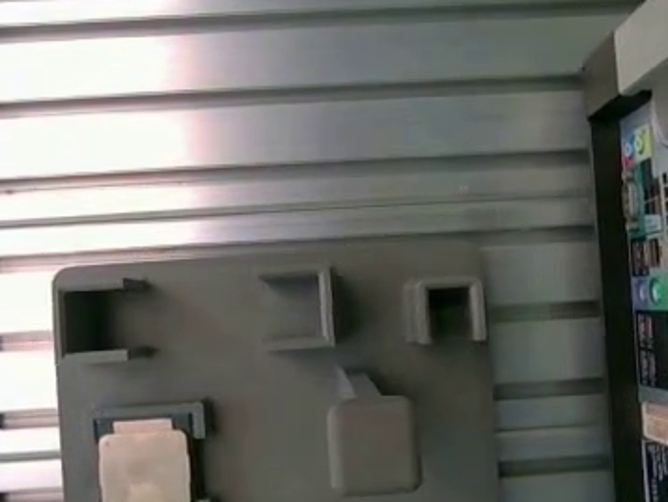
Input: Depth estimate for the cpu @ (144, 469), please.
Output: roughly 0.351 m
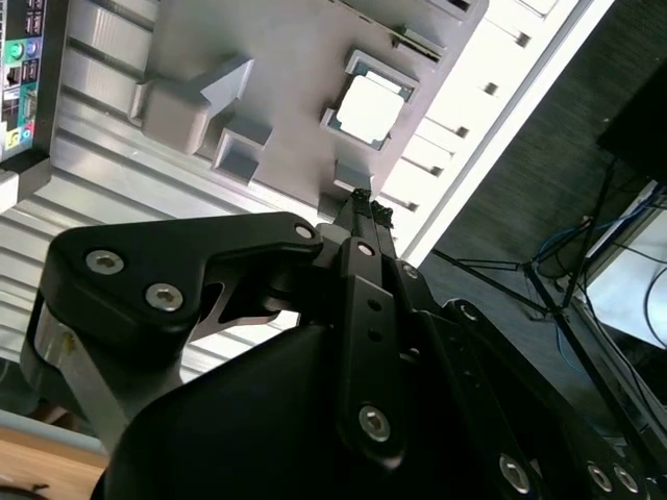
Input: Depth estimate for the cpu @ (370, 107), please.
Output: roughly 0.320 m
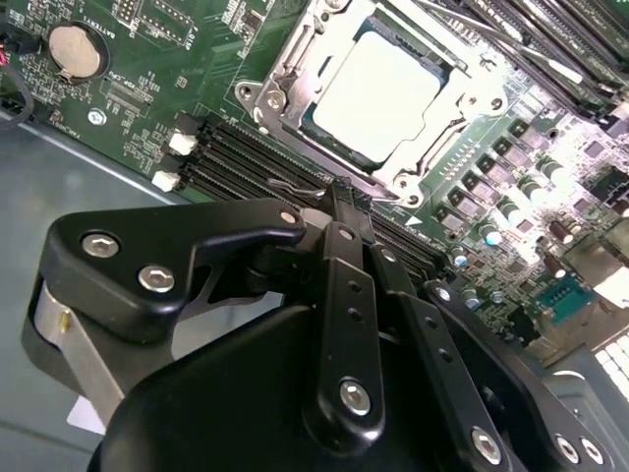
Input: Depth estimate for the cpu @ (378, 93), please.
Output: roughly 0.160 m
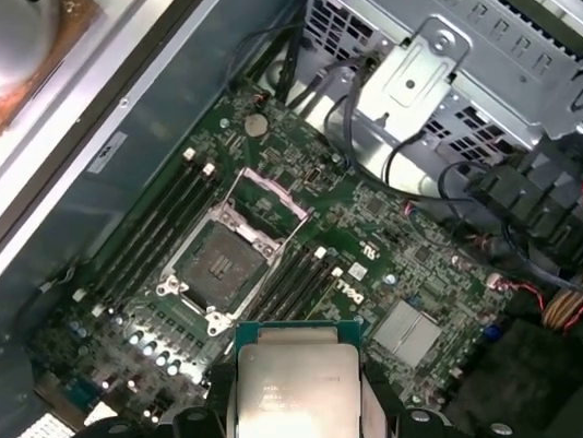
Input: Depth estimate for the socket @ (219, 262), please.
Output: roughly 0.368 m
